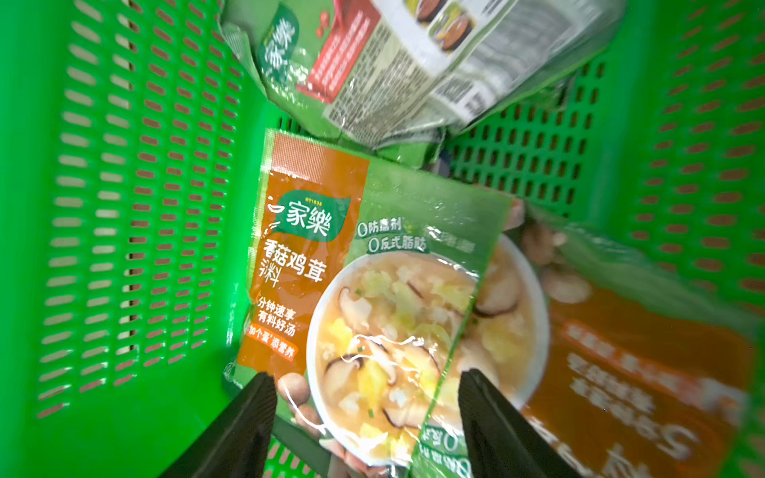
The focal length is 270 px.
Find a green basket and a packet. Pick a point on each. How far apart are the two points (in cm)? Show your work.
Green basket: at (136, 116), depth ≈ 11.8 cm
Packet: at (375, 238), depth ≈ 12.7 cm
Offset across the image ≈ 11.7 cm
Depth offset = 12.7 − 11.8 = 0.9 cm
Straight-line distance = √(offset across the image² + depth offset²) = √(11.7² + 0.9²) = 11.7 cm
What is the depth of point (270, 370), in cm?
14.7
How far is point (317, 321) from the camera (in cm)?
13.5
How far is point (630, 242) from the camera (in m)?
0.12
